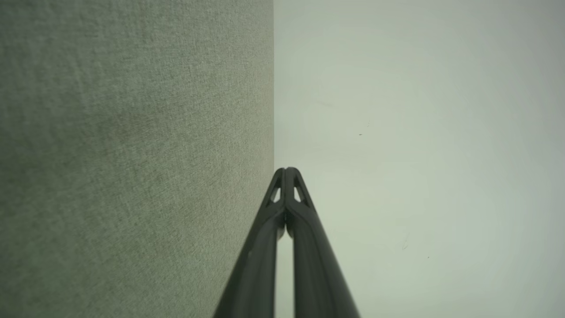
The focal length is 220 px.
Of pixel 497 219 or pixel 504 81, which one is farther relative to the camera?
pixel 497 219

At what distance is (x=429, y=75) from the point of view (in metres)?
0.400

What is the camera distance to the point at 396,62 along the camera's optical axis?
16.05 inches

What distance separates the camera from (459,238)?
47.7cm

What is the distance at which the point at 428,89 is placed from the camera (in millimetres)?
406

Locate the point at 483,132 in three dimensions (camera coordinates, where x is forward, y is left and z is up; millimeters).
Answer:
(418, -417, 79)

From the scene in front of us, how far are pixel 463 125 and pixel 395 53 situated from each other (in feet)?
0.661

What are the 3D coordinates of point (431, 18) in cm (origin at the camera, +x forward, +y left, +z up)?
(37.5, -28.1, 28.3)

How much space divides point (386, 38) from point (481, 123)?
0.260 m

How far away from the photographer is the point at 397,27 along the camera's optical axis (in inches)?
15.31

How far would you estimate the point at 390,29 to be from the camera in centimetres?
39.2

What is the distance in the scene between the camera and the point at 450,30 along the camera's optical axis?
37.2 cm

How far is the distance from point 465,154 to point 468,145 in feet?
0.069

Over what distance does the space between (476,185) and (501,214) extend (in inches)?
4.10

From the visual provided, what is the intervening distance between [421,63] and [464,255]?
0.455 meters

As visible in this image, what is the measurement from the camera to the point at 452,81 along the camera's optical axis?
39.5 cm

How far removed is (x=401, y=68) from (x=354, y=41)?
10.7cm

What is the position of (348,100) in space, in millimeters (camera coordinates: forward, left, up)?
(449, -143, 148)

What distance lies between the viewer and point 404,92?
0.429 m
